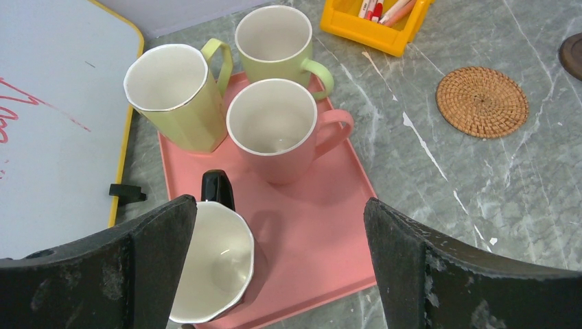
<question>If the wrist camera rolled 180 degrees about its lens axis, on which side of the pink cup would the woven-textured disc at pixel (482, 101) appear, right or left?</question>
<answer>left</answer>
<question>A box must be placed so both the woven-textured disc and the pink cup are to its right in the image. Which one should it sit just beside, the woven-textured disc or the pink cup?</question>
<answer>the pink cup</answer>
